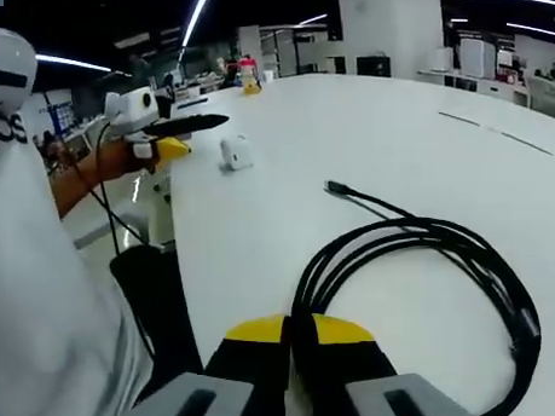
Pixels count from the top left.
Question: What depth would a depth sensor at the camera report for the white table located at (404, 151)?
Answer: Close to 31.6 centimetres.

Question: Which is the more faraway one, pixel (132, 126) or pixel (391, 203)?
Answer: Pixel (132, 126) is deeper.

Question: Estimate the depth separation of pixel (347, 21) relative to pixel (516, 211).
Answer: 265.7 centimetres more distance.

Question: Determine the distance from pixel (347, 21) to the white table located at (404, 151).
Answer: It comes to 369.6 centimetres.

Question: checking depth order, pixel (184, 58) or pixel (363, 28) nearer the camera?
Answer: Pixel (363, 28) is the nearer one.

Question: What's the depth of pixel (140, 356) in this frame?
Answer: Its depth is about 24.6 centimetres.

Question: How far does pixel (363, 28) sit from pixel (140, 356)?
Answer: 378.5 centimetres or so.

